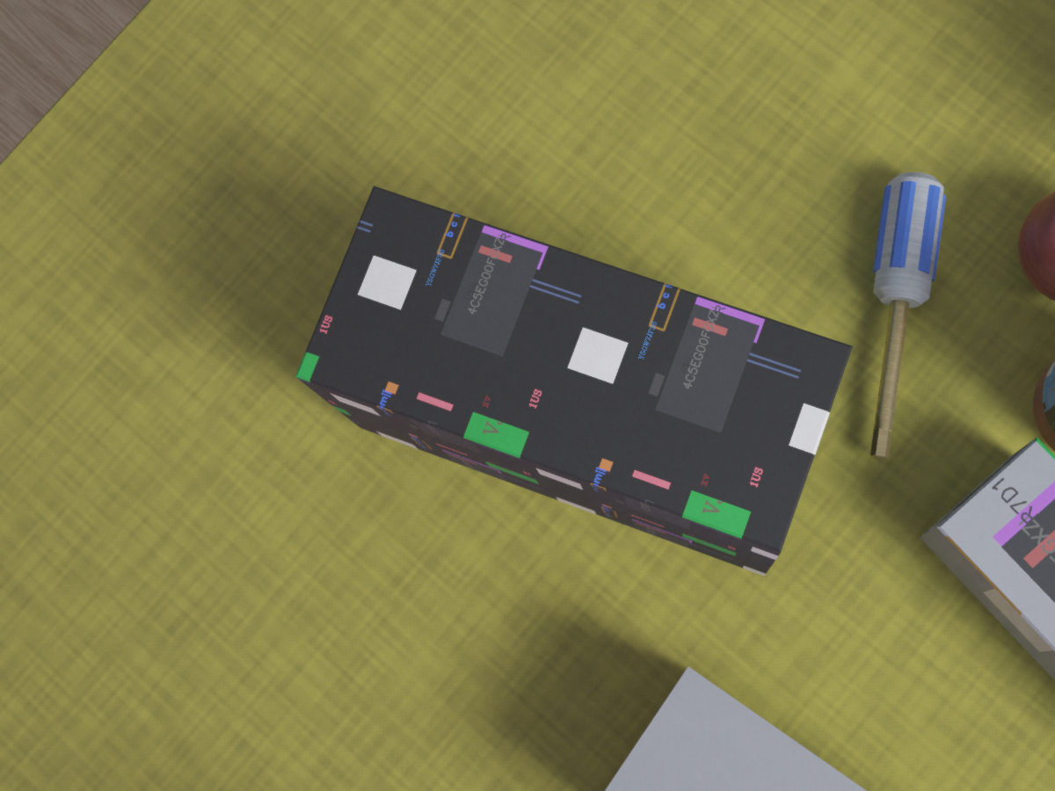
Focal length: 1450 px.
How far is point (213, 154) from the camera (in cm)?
57.6
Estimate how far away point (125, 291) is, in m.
0.569
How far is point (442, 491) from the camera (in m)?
0.539
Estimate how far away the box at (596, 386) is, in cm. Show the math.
Actual span ≈ 15.9 cm
Edges: (330, 293), (812, 462)
Span in pixels = √((812 - 330)² + (462 - 293)²) = 511 px
Distance = focal length × actual span / span in pixels = 1450 × 15.9 / 511 = 45.1 cm
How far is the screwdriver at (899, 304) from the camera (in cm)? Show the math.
Actual span ≈ 10.4 cm
Edges: (879, 458), (917, 172)
Span in pixels = √((917 - 879)² + (458 - 172)²) = 289 px
Distance = focal length × actual span / span in pixels = 1450 × 10.4 / 289 = 52.2 cm
